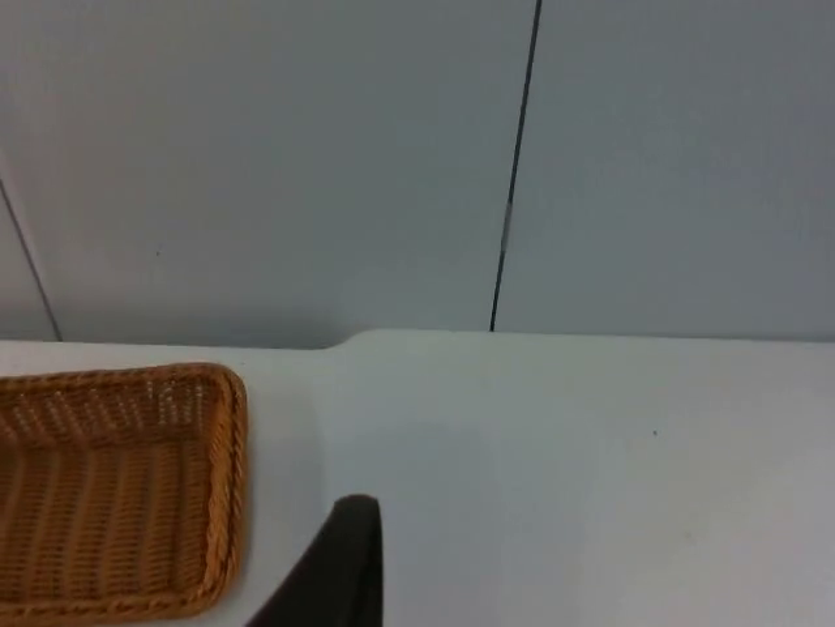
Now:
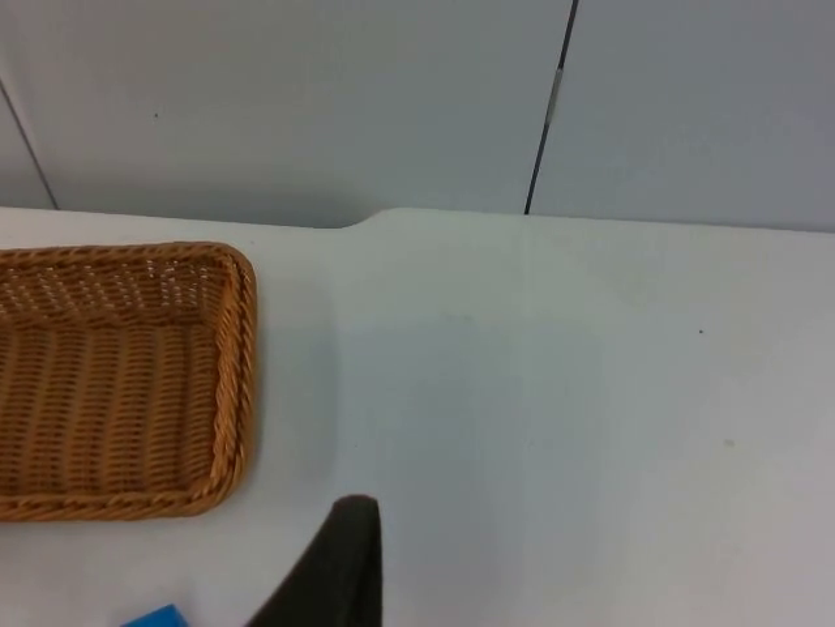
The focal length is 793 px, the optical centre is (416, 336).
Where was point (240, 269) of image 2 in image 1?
[232, 386]
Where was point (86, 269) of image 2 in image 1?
[92, 392]
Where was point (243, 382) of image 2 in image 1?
[235, 490]
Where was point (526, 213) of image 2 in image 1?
[491, 329]
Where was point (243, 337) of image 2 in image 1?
[235, 448]
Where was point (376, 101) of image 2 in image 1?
[353, 236]
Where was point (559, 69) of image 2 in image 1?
[508, 203]
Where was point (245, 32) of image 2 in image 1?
[238, 181]
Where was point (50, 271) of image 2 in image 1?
[58, 394]
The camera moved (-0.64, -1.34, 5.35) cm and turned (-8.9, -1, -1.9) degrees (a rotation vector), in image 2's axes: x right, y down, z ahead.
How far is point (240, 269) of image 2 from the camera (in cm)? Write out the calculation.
In image 1: (232, 386)
Lens distortion: small
With the camera's turn undone = (232, 386) rotated by (8.9, 1, 1.9) degrees = (247, 257)
Disparity in y = 257 - 269 = -12 px
Pixels from centre = 257 - 336 = -79 px
Depth = (focal length · move down - pixels from centre · move ahead) / disparity = (793 · (-1.34) - (-79) · 5.35) / (-12) = (-1062.62 - (-422.65)) / (-12) = -639.97 / (-12) = 53.3 cm
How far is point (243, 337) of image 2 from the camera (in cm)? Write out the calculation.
In image 1: (235, 448)
Lens distortion: small
With the camera's turn undone = (235, 448) rotated by (8.9, 1, 1.9) degrees = (250, 318)
Disparity in y = 318 - 337 = -19 px
Pixels from centre = 318 - 336 = -18 px
Depth = (focal length · move down - pixels from centre · move ahead) / disparity = (793 · (-1.34) - (-18) · 5.35) / (-19) = (-1062.62 - (-96.3)) / (-19) = -966.32 / (-19) = 50.9 cm
